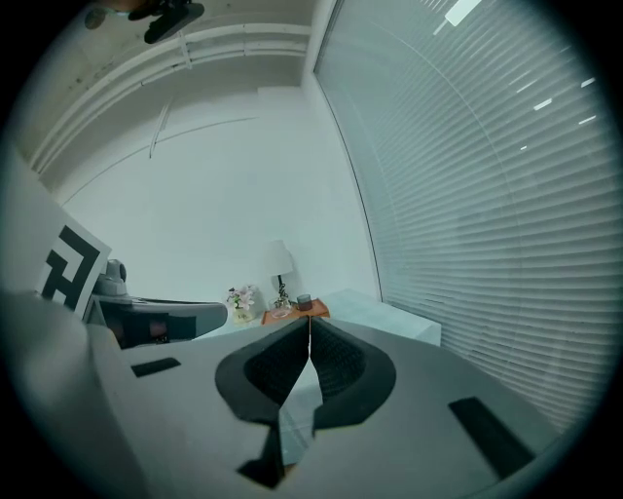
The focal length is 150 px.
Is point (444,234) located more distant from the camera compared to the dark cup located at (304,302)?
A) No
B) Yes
A) No
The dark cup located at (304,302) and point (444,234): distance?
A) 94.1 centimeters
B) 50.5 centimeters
B) 50.5 centimeters
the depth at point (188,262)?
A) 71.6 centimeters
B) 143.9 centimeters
A) 71.6 centimeters
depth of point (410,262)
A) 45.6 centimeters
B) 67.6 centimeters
A) 45.6 centimeters
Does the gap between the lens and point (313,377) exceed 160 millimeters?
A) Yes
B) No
A) Yes
